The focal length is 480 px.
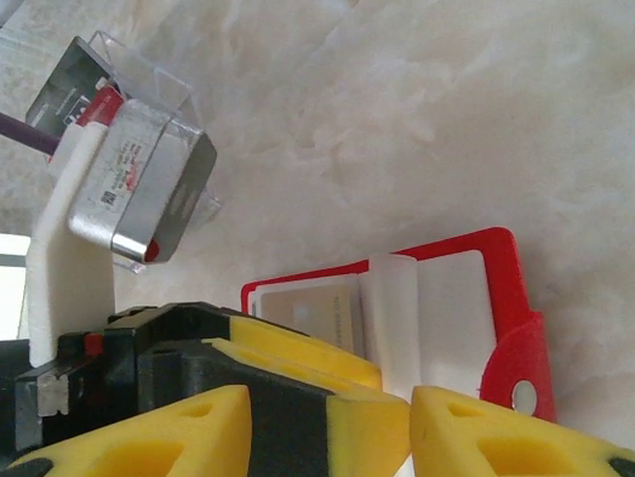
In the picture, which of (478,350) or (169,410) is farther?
(478,350)

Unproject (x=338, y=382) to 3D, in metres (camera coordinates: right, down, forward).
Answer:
(0.006, 0.040, 0.132)

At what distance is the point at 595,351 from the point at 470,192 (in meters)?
0.073

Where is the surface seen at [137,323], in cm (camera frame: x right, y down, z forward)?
(-5.2, 2.5, 13.9)

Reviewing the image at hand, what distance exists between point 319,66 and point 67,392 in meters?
0.200

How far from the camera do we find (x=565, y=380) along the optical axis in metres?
0.162

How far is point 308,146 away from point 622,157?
14.6 cm

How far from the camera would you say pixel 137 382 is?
0.129 m

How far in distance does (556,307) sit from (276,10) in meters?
0.226

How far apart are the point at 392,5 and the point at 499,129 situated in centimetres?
8.8

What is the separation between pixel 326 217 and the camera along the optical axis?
0.239 metres

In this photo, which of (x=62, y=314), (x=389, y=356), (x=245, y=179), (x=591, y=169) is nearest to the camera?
(x=62, y=314)

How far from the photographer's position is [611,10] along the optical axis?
0.534 feet

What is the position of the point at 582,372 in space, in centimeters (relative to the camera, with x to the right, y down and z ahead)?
(8.9, 4.5, 15.8)

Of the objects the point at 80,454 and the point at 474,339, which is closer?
the point at 80,454

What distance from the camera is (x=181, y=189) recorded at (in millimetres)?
137

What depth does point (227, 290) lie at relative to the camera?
0.284 m

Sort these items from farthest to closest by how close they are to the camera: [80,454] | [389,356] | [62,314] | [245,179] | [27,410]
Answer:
1. [245,179]
2. [389,356]
3. [62,314]
4. [27,410]
5. [80,454]

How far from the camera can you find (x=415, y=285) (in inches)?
7.38

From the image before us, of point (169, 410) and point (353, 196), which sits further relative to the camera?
point (353, 196)

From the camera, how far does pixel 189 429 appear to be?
0.073 m

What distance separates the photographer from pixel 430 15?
211 millimetres

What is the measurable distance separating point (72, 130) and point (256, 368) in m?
0.091
